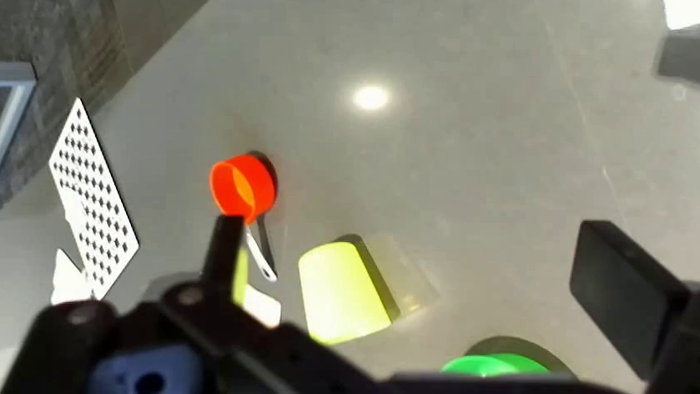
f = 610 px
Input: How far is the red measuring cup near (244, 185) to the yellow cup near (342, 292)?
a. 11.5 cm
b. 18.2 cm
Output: b
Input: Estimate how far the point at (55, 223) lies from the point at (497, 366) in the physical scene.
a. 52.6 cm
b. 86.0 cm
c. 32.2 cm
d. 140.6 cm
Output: b
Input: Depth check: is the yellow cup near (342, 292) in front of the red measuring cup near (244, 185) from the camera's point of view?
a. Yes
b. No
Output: a
